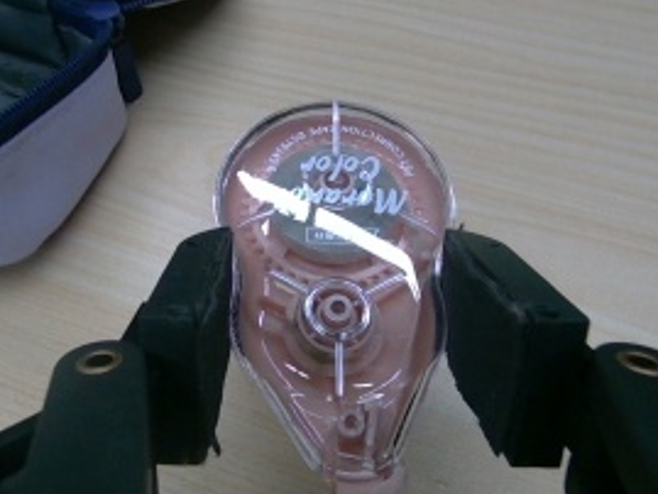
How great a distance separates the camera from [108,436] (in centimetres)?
5.2

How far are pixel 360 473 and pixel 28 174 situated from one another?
130 mm

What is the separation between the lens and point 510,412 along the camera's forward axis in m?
0.073

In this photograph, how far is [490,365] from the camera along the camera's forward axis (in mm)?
78

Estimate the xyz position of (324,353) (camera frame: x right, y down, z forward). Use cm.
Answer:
(-0.1, 1.7, 8.4)

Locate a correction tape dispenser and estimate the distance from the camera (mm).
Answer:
(333, 297), 87 mm

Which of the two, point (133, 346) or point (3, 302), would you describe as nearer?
point (133, 346)

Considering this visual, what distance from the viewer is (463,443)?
14.8 centimetres

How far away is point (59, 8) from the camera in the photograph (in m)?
0.187

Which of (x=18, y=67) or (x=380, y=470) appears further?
(x=18, y=67)

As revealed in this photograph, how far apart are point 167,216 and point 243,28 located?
113 mm

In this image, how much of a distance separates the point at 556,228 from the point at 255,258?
133 mm

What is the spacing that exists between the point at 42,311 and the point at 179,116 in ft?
0.309

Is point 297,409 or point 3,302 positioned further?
point 3,302

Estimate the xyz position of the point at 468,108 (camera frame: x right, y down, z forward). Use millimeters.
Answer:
(57, -57, 222)

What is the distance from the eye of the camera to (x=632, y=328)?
0.558 ft

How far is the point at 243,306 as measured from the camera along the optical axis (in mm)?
90

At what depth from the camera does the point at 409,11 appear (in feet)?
0.855
